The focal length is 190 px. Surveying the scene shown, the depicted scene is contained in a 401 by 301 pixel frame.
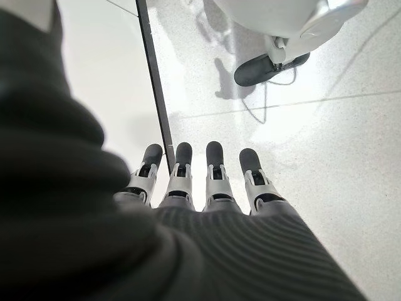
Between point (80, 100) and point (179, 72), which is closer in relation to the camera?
point (80, 100)

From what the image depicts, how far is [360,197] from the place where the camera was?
1.702 feet

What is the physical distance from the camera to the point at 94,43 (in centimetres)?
38.0

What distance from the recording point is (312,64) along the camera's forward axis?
479mm

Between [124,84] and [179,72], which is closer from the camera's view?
[124,84]

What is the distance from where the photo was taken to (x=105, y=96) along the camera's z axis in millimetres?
400

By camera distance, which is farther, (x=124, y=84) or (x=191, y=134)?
(x=191, y=134)

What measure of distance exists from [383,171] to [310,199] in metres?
0.190

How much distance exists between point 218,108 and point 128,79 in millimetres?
269

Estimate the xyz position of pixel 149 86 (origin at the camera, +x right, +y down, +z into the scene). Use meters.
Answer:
(-0.099, -0.188, 0.532)

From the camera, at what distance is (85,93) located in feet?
1.178

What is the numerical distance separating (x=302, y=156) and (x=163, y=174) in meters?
0.416

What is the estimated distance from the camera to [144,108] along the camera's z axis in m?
0.507

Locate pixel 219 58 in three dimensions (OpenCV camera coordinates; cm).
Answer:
(10.1, -26.8, 53.5)

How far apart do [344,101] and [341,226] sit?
36.9 cm

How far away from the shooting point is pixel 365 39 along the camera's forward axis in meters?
0.425

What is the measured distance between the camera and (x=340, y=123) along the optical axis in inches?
19.37
